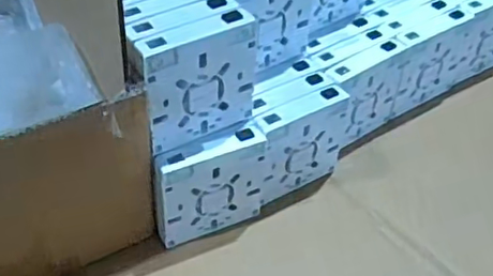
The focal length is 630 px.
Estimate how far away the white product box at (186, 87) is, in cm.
44.9
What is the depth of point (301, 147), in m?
0.517
